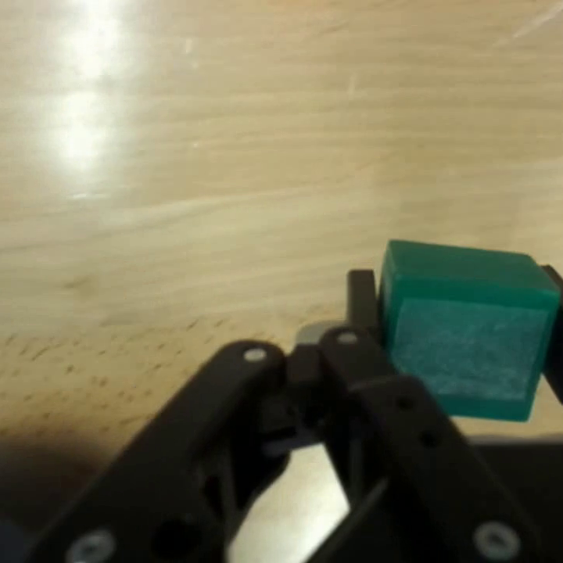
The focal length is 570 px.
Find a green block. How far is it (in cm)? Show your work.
Position in the image: (471, 352)
Edges: (382, 323), (549, 341)
Apparent size = √((549 − 382)² + (341 − 323)²) = 168 px
Physical size ≈ 4.0 cm
Depth = focal length × physical size / apparent size = 570 × 4.0 / 168 = 13.6 cm
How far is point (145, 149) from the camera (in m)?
0.210
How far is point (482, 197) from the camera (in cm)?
20.2
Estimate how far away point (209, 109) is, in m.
0.204
